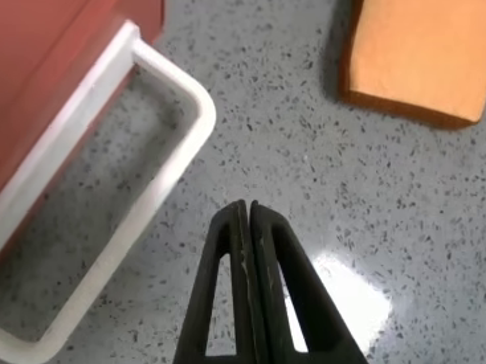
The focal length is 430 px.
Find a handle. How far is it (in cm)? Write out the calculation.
Pixel: (127, 52)
Edges: (18, 168), (130, 246)
Size in the image = √((130 − 18)² + (246 − 168)²) = 136 px
True size ≈ 5.5 cm
Depth = focal length × true size ÷ size in the image = 430 × 5.5 ÷ 136 = 17.4 cm
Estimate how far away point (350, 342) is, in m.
0.08
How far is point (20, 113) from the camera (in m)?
0.15
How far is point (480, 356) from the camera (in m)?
0.25
